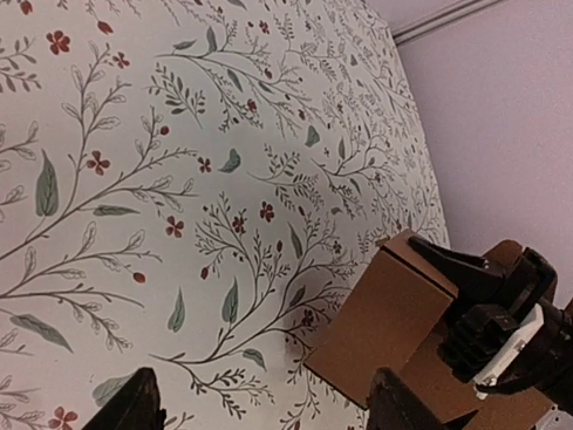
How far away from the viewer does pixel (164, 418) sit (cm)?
about 20.6 centimetres
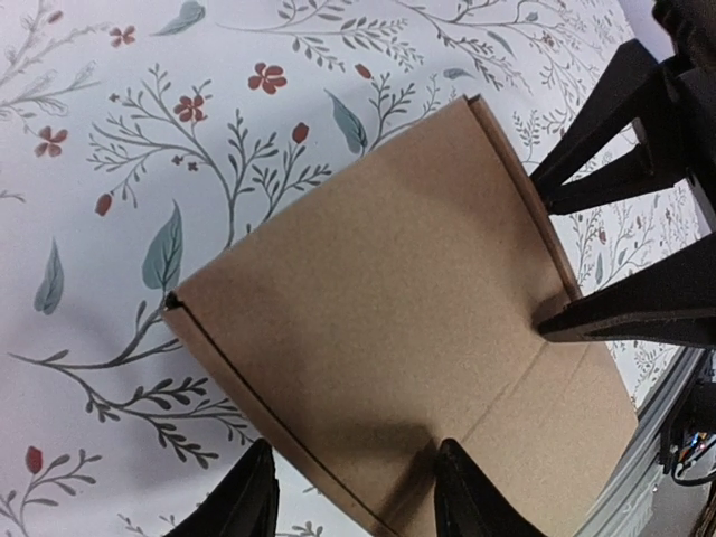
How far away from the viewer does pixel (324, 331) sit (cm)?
about 8.3 centimetres
